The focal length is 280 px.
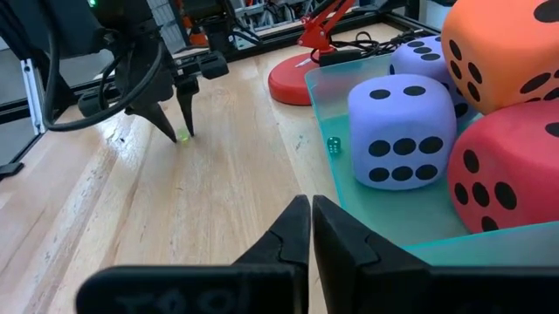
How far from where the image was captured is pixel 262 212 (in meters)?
0.28

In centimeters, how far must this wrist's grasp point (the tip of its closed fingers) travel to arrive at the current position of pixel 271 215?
16.7

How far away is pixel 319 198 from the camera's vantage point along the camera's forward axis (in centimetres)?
10.2

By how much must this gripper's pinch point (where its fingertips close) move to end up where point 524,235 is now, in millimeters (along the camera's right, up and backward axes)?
(112, -20, -34)

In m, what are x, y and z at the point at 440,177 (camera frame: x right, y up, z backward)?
(0.143, -0.016, -0.255)

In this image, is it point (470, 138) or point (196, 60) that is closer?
point (470, 138)

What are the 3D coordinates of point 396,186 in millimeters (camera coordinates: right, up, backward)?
(100, -23, -251)

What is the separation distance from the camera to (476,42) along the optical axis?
0.602 ft

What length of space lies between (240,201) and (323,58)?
245 mm

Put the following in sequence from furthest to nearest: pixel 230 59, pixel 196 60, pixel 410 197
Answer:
pixel 230 59, pixel 196 60, pixel 410 197

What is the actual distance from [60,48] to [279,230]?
0.894ft

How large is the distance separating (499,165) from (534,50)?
0.07m

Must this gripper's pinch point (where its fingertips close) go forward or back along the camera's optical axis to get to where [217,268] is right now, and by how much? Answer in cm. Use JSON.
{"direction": "back", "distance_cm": 7.3}

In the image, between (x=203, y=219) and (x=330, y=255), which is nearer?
(x=330, y=255)

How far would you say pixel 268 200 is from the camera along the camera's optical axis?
0.943 ft

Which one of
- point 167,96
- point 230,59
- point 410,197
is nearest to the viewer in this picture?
point 410,197

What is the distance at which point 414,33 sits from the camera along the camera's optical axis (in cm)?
49.6

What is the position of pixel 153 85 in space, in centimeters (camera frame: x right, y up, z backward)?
(-13.5, 7.9, -29.9)

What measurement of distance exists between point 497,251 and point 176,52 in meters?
0.78

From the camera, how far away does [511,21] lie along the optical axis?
0.17m

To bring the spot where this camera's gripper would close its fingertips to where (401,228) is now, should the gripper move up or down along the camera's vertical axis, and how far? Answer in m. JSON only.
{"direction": "down", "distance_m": 0.037}

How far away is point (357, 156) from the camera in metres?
0.24

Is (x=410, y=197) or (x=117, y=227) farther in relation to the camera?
(x=117, y=227)

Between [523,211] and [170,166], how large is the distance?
34.7 centimetres

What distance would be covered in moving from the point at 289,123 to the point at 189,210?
0.17 metres

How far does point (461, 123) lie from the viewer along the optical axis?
289 mm

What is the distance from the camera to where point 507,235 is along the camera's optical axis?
143mm
